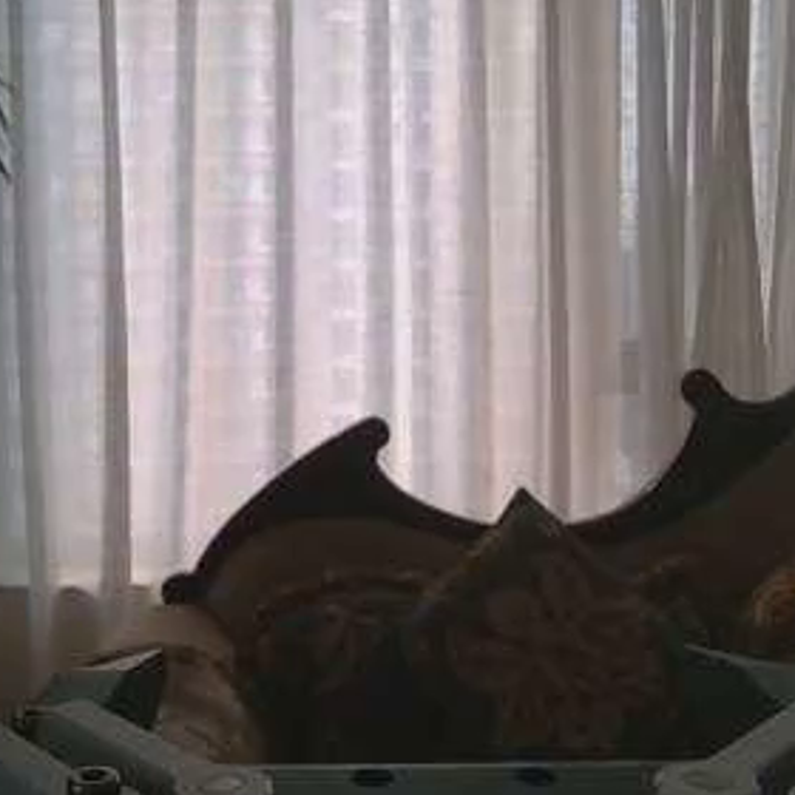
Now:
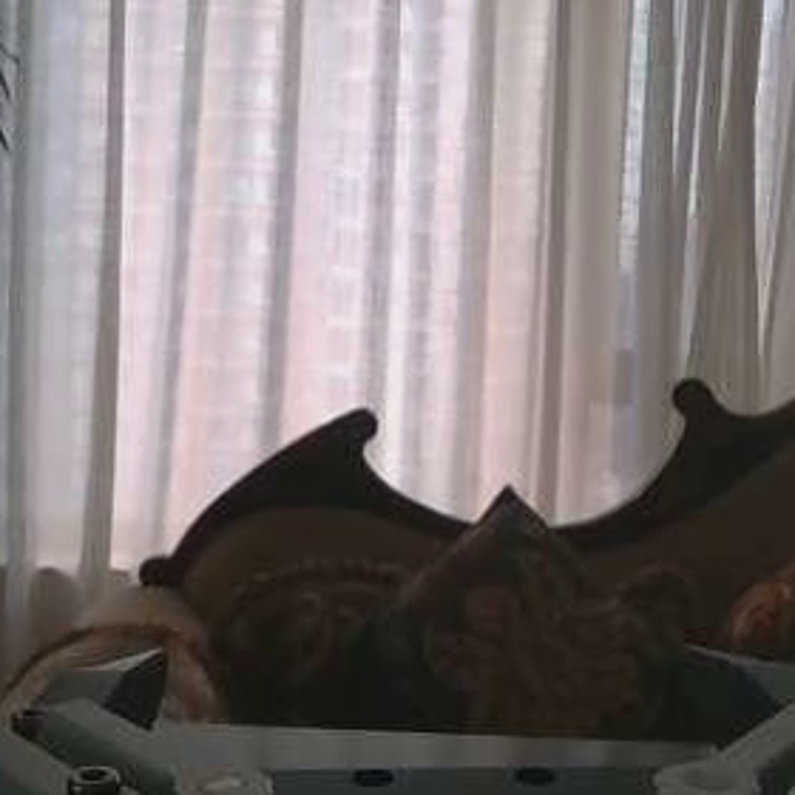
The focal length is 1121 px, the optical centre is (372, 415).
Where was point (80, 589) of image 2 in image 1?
[104, 608]
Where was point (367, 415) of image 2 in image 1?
[379, 423]
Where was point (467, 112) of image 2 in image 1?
[460, 111]
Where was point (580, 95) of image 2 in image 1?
[573, 88]
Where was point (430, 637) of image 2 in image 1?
[453, 643]
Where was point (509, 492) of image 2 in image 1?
[523, 494]
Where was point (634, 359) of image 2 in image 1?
[640, 347]
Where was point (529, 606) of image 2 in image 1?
[549, 607]
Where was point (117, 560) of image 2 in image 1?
[138, 576]
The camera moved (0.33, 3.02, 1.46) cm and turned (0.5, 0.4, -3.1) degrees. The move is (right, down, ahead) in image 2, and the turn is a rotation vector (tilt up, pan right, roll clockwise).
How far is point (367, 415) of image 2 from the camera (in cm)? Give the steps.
Match in image 1: (379, 423)
Lens distortion: small
Without the rotation = (379, 423) rotated by (-0.5, -0.4, 3.1) degrees = (370, 433)
Parallax in y = 433 − 415 = 18 px
Pixels from centre = 433 − 415 = 18 px
Depth = (focal length × move down − pixels from centre × move ahead) ÷ parallax = (1121 × 3.02 − 18 × 1.46) ÷ 18 = (3385.42 − 26.28) ÷ 18 = 3359.14 ÷ 18 = 186.6 cm
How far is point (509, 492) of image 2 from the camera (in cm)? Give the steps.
Match in image 1: (523, 494)
Lens distortion: small
Without the rotation = (523, 494) rotated by (-0.5, -0.4, 3.1) degrees = (510, 512)
Parallax in y = 512 − 492 = 20 px
Pixels from centre = 512 − 415 = 97 px
Depth = (focal length × move down − pixels from centre × move ahead) ÷ parallax = (1121 × 3.02 − 97 × 1.46) ÷ 20 = (3385.42 − 141.62) ÷ 20 = 3243.8 ÷ 20 = 162.2 cm
